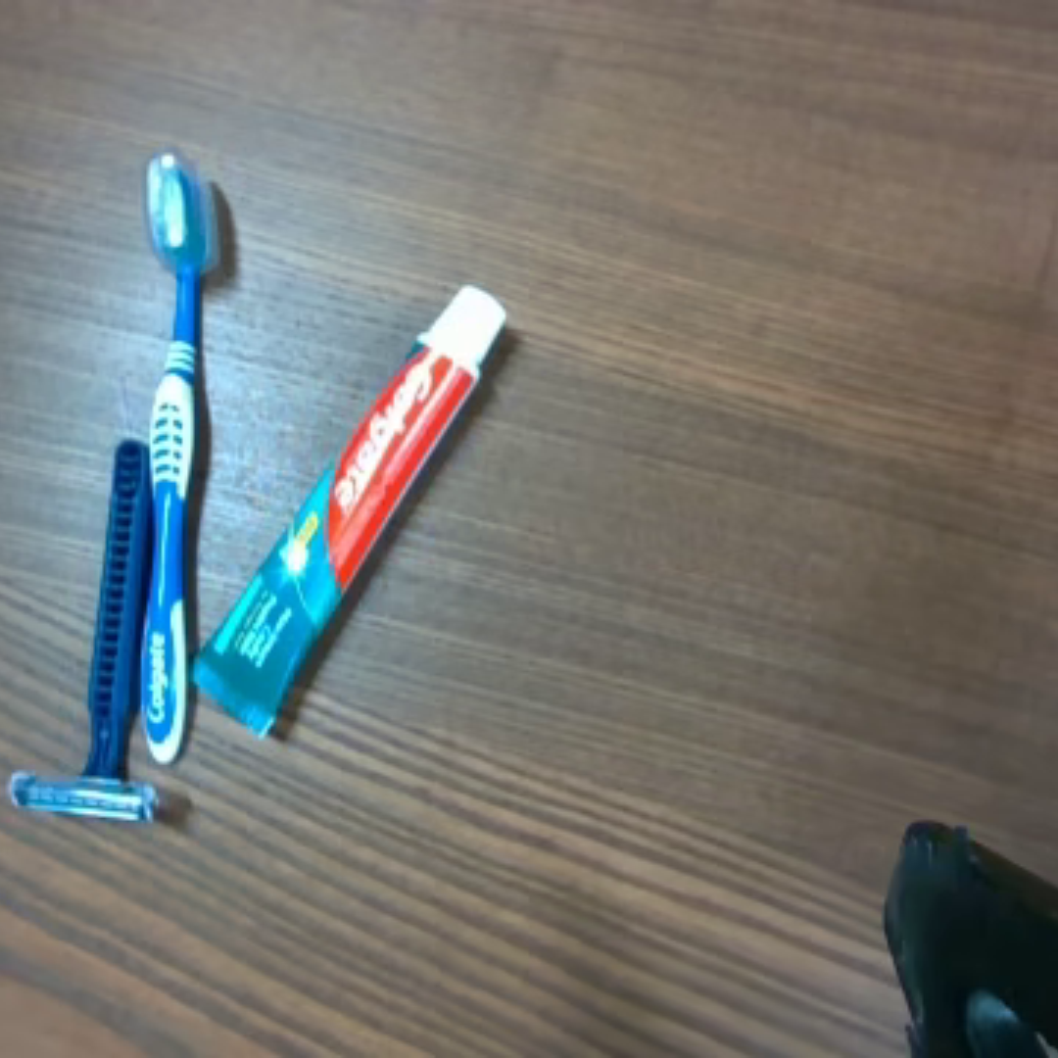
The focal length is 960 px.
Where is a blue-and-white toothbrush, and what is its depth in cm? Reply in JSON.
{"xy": [177, 201], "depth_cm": 29.5}
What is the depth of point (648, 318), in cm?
29.5
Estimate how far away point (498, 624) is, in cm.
28.6
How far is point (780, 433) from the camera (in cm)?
28.5
